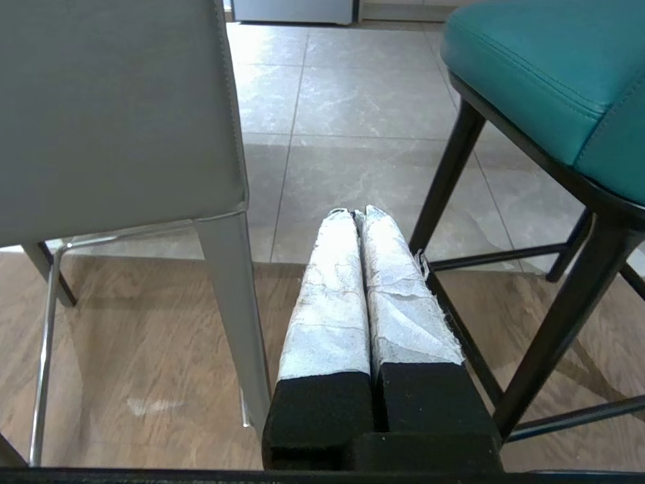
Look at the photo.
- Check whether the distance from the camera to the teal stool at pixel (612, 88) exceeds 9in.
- yes
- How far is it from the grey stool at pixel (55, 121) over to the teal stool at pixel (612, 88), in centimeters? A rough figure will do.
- roughly 40cm
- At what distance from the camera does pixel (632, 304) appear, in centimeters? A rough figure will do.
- roughly 96cm
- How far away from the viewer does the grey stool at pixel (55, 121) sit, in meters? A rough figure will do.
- roughly 0.27m
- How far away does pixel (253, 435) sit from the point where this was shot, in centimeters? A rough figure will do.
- roughly 75cm
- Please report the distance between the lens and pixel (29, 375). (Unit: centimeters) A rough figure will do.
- roughly 81cm
